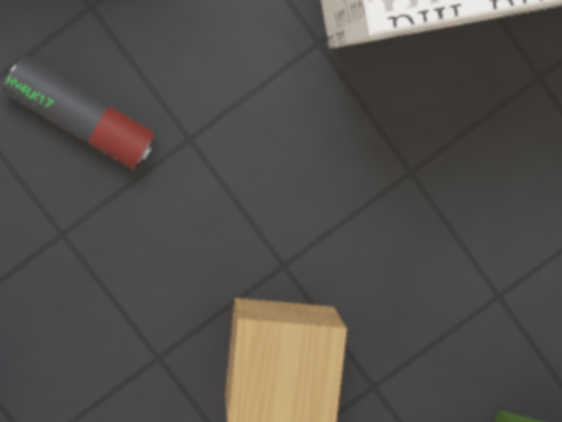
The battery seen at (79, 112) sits 36 centimeters from the camera.
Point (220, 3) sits 37 centimeters from the camera.
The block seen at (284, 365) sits 35 centimeters from the camera.
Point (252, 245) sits 38 centimeters from the camera.
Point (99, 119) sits 36 centimeters from the camera.
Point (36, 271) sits 38 centimeters from the camera.
